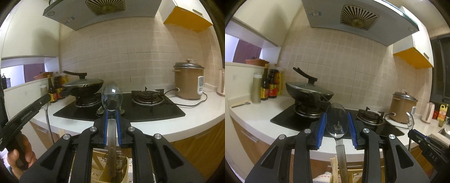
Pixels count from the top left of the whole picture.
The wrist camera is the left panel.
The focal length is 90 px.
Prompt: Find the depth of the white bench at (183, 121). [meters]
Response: 0.252 meters

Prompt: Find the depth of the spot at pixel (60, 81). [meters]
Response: 0.801 meters

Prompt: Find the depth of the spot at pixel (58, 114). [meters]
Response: 0.444 meters

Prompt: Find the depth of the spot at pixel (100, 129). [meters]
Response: 0.081 meters

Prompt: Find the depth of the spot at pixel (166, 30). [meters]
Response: 0.578 meters

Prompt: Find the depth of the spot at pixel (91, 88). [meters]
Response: 0.513 meters

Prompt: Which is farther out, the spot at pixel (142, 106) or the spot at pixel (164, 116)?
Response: The spot at pixel (142, 106)

